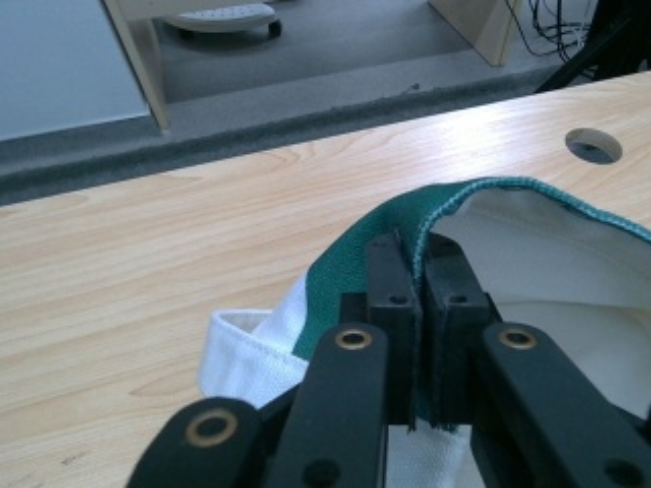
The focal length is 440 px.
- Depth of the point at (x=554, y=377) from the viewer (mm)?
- Roughly 59 mm from the viewpoint.
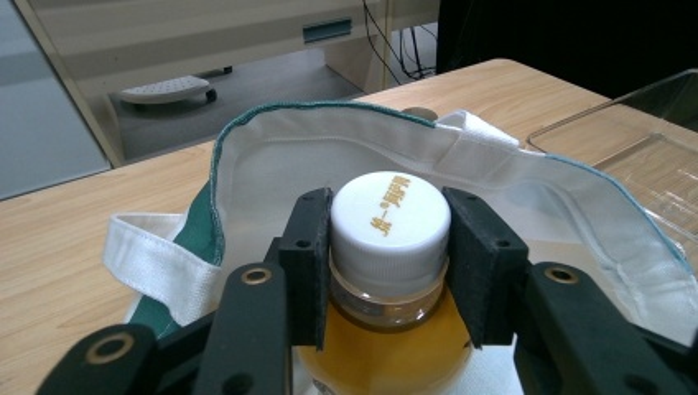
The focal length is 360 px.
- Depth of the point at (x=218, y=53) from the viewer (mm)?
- Roughly 1287 mm from the viewpoint.
